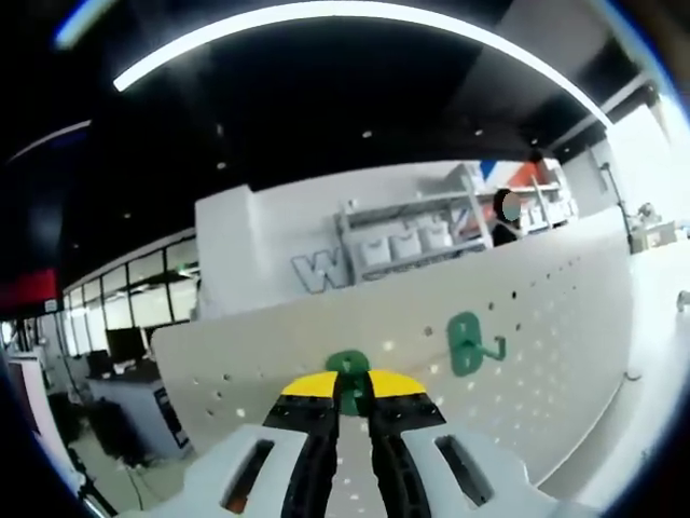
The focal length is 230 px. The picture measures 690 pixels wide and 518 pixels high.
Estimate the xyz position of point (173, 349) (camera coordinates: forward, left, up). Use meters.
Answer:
(0.115, 0.120, -0.058)

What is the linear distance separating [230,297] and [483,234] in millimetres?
2861

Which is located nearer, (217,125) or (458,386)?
(458,386)

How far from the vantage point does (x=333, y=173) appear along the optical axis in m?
2.727

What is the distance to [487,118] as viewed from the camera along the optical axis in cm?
207.5

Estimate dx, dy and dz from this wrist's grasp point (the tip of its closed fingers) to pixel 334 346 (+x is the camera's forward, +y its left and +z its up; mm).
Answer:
(0, 5, 3)

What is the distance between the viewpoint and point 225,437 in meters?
0.109

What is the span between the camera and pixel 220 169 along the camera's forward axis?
2.081m

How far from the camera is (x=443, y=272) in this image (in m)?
0.135

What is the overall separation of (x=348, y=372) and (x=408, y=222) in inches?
111.56

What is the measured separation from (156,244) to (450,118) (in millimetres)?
4633

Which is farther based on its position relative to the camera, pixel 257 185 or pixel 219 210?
pixel 257 185

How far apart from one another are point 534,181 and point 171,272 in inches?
228.16

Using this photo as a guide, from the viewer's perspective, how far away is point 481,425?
0.123m

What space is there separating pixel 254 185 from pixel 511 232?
2701 mm

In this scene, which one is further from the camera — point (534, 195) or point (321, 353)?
point (534, 195)

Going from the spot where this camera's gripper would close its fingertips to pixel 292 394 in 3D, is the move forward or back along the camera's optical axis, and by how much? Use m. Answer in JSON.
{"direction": "back", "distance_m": 0.040}

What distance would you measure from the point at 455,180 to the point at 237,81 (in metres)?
2.672

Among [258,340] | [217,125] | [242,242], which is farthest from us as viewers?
[242,242]

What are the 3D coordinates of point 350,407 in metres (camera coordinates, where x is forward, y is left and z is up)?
(0.111, -0.001, -0.081)

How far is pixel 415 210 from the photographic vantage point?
8.562 feet

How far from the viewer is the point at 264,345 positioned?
121 millimetres

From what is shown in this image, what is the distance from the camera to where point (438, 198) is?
2.280 m

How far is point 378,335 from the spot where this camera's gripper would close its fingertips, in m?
0.022

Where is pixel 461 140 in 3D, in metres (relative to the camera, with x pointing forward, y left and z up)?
(2.489, -1.525, 1.649)

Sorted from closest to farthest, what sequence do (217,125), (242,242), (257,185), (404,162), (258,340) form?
(258,340) < (217,125) < (242,242) < (257,185) < (404,162)

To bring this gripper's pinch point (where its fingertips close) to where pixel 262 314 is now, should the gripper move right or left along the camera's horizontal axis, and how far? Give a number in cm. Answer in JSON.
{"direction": "left", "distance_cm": 4.7}
